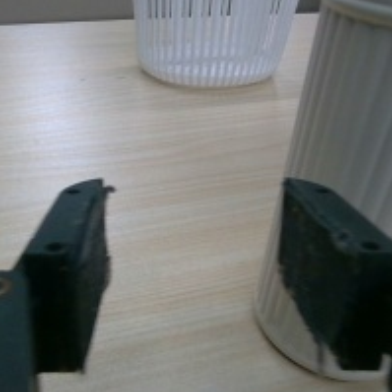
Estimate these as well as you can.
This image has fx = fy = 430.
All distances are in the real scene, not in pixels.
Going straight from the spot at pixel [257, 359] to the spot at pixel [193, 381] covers 2.5cm.
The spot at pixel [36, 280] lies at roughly 6.9cm from the camera.
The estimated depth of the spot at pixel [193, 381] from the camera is 14.6cm.
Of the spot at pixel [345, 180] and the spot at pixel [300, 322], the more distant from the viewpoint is the spot at pixel [300, 322].
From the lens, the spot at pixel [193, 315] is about 16.8cm away.
